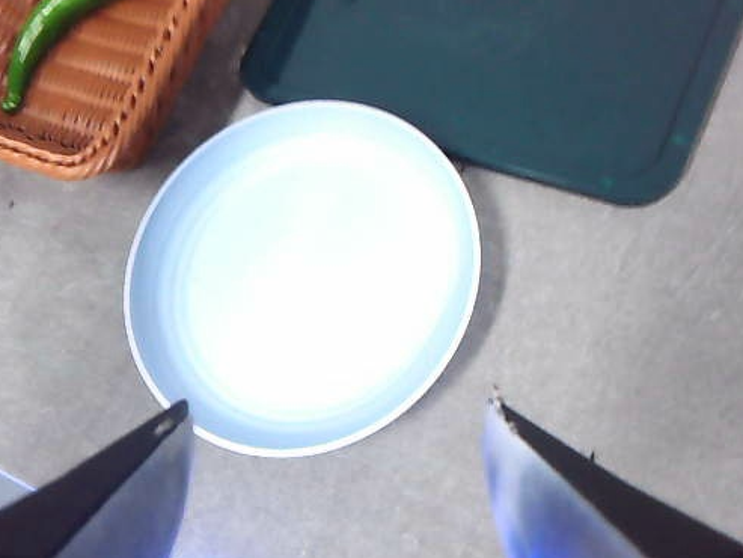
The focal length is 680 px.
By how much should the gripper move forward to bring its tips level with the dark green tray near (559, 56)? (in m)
Approx. 0.294 metres.

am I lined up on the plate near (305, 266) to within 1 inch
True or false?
False.

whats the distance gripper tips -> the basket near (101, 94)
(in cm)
Approx. 40.3 centimetres.

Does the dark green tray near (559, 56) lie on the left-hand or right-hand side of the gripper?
Right.

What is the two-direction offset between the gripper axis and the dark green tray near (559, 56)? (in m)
0.122 metres to the right / 0.055 metres up.

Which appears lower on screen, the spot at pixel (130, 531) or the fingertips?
The spot at pixel (130, 531).

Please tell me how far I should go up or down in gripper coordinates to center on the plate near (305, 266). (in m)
0.056 metres down.

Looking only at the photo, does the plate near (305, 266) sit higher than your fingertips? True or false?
True.

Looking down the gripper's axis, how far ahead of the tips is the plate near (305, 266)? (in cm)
Approx. 26.0 centimetres.

